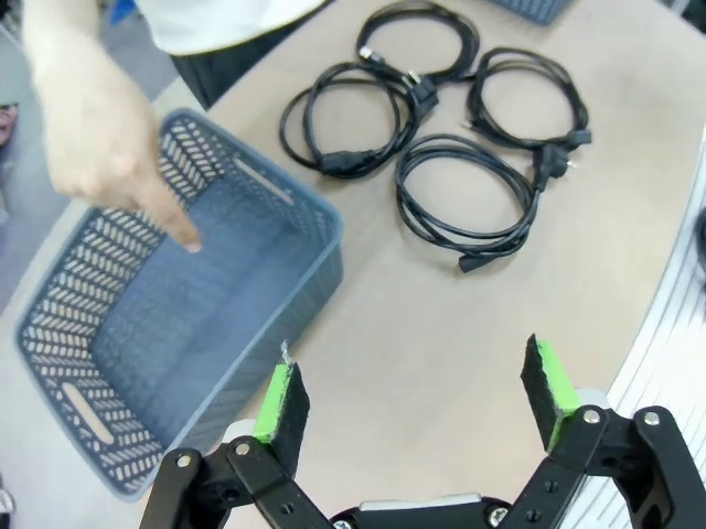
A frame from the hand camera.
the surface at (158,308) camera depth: 0.423 meters
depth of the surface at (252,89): 0.496 meters
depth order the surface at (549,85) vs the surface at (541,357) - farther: the surface at (549,85)
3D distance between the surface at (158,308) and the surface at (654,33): 0.917 meters
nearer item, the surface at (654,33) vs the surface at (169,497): the surface at (169,497)
